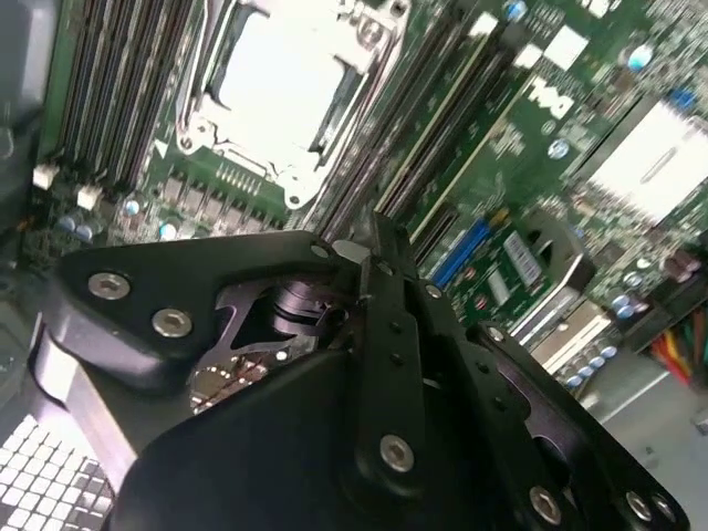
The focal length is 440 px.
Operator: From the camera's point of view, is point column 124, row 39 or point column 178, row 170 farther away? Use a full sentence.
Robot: Between point column 124, row 39 and point column 178, row 170, the one that lies farther from the camera is point column 178, row 170.
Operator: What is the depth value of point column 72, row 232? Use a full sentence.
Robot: Measured from the camera, point column 72, row 232 is 0.231 m away.
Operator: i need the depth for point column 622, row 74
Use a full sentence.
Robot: Relative to the camera, point column 622, row 74 sits at a depth of 0.180 m.
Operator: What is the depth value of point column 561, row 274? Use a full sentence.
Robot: From the viewpoint of this photo, point column 561, row 274 is 0.155 m away.
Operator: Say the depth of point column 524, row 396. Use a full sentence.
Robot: In camera coordinates, point column 524, row 396 has a depth of 0.109 m.
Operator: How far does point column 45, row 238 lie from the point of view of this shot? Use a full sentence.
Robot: The distance from the camera to point column 45, row 238 comes out to 0.235 m.
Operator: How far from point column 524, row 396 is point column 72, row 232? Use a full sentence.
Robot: The Euclidean distance from point column 72, row 232 to point column 524, row 396 measures 0.233 m.
